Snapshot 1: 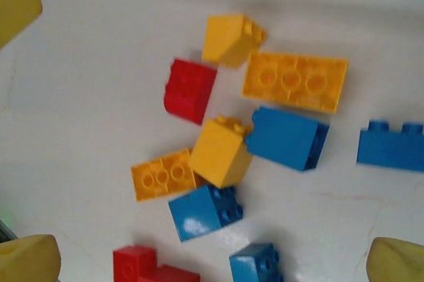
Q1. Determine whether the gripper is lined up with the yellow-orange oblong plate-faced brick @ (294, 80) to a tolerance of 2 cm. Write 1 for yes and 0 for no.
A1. 0

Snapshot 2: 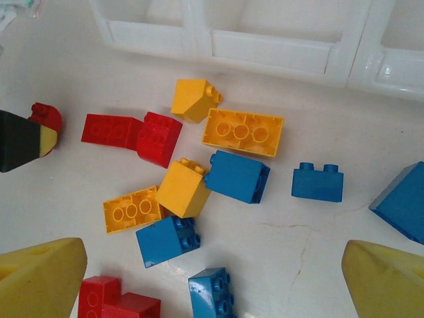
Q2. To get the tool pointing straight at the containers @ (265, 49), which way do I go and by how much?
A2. 3.8 cm to the right / 5.8 cm up

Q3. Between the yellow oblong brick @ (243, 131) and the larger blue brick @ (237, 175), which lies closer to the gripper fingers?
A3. the larger blue brick

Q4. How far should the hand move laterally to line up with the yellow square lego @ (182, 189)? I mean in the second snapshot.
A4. 2.5 cm to the left

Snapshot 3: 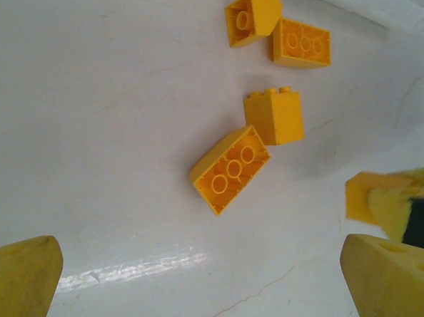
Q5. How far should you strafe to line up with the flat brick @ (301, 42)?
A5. 8.6 cm to the right

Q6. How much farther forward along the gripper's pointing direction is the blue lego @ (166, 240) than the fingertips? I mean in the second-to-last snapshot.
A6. 8.9 cm

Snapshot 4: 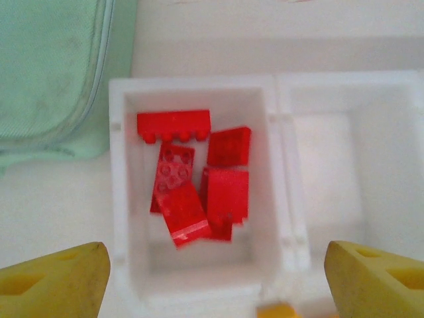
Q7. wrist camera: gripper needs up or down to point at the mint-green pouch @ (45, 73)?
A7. up

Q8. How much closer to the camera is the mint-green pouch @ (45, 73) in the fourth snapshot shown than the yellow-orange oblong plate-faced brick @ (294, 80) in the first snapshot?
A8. 3.5 cm

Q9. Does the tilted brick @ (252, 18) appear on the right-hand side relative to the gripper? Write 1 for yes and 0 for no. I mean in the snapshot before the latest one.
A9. 1

